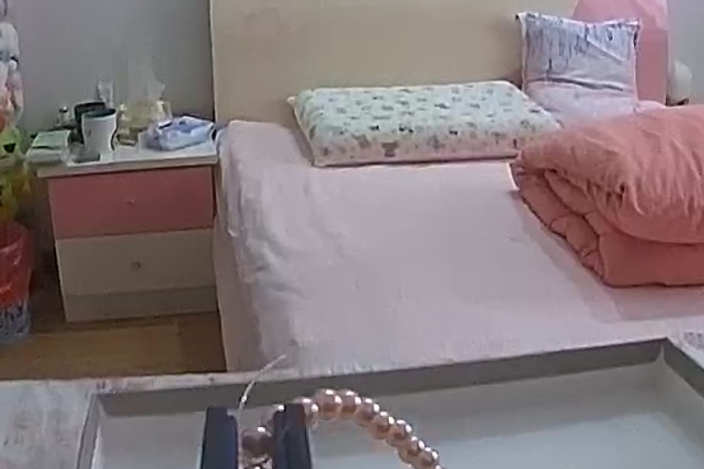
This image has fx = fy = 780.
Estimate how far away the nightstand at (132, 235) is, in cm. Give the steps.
Real size ≈ 46.9 cm
Edges: (127, 144), (138, 316)
Size in pixels = √((138 - 127)² + (316 - 144)²) = 172 px
Distance = focal length × real size / size in pixels = 780 × 46.9 / 172 = 212.7 cm
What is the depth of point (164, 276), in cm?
210.0
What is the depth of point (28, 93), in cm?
225.0
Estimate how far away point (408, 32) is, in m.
2.23
